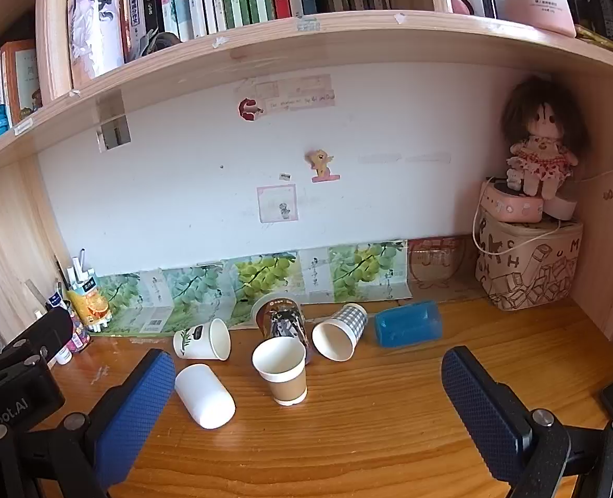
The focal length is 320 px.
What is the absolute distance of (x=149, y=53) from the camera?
0.25 m

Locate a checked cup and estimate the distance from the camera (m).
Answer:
[340,331], 0.478 m

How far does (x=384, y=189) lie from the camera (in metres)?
0.57

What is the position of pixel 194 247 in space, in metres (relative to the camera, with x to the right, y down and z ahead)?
(-0.232, -0.003, 0.636)

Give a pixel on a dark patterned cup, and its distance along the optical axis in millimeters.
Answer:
(280, 316), 503 millimeters

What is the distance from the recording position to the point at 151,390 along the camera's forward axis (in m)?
0.09

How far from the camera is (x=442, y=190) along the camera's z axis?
22.37 inches

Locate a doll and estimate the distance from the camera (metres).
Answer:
(542,154), 0.428 metres

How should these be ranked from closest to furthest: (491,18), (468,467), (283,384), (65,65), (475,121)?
(491,18) → (65,65) → (468,467) → (283,384) → (475,121)

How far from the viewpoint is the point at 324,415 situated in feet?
1.31

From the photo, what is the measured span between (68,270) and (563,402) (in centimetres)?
95.4

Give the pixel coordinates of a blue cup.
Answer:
[408,323]

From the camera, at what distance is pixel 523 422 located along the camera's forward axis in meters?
0.06

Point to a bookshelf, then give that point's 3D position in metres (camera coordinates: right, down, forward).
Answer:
(305, 30), at (-0.001, -0.172, 0.211)

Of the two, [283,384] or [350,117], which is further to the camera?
[350,117]

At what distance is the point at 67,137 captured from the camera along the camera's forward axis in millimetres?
521

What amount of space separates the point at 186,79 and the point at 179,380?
0.41m

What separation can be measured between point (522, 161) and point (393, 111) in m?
0.24

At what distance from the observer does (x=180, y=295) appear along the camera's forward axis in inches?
26.97

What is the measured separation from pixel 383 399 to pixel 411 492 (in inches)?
5.88

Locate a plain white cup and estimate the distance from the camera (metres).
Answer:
(204, 396), 0.389 metres

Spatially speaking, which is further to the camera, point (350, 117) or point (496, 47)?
point (350, 117)

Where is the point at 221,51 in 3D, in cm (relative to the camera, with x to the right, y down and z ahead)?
(-7.0, -16.3, 22.2)
